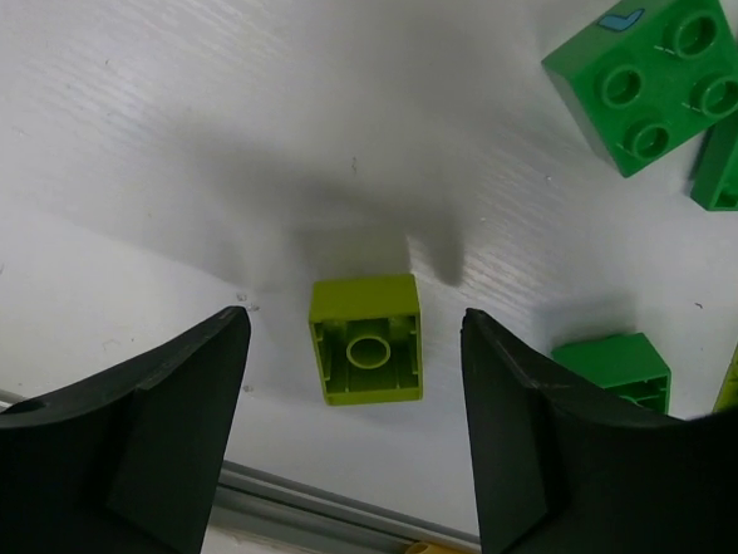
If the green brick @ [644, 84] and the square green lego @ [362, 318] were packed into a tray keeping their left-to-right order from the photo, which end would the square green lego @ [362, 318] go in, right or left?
Left.
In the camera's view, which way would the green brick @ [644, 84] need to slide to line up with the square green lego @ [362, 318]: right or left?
Left.
